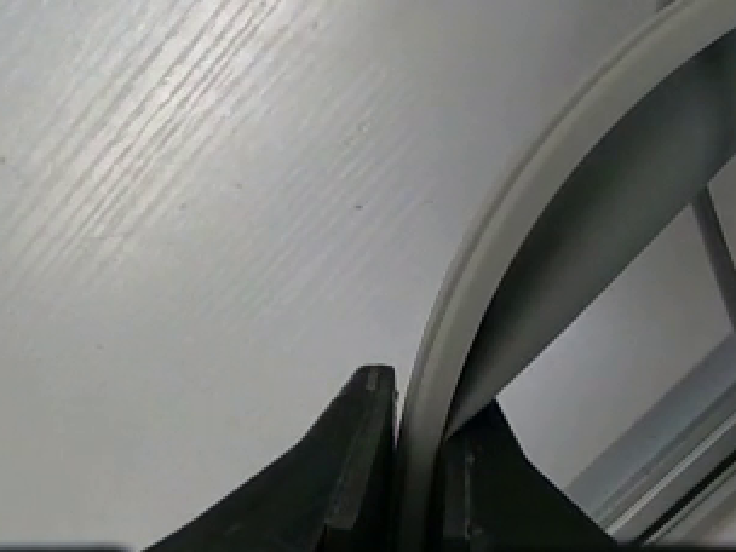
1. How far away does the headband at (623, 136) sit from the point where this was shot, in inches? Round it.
about 5 in
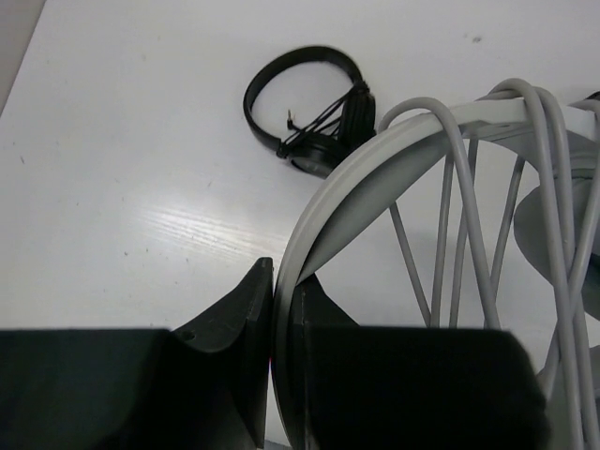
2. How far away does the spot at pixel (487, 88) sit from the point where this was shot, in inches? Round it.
about 19 in
